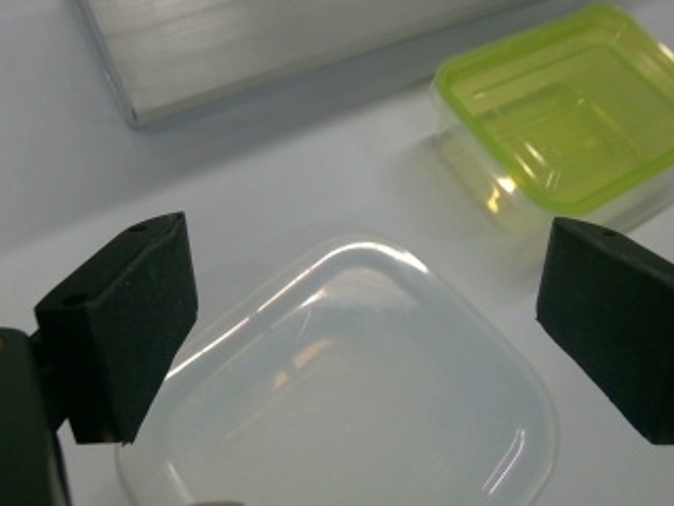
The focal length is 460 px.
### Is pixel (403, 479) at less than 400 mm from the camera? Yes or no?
Yes.

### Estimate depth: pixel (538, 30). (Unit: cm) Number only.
27.1

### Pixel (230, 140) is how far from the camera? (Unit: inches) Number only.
10.7

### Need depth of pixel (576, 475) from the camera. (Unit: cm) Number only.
20.7

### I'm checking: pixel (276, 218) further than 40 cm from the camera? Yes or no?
No.

